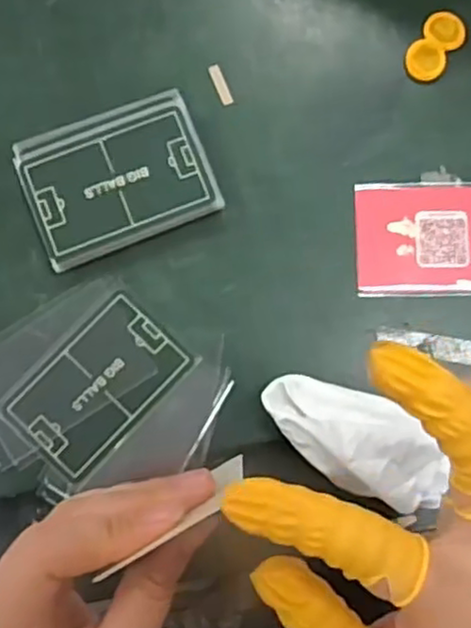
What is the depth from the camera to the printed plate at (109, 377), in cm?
33.3
